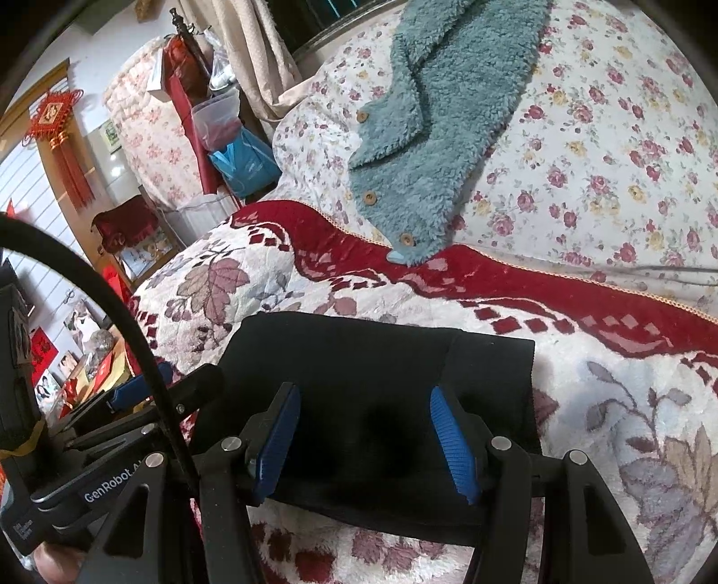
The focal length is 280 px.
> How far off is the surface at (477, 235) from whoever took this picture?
0.375 metres.
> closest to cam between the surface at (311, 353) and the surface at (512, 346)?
The surface at (512, 346).
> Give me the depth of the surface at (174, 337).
0.406 metres.
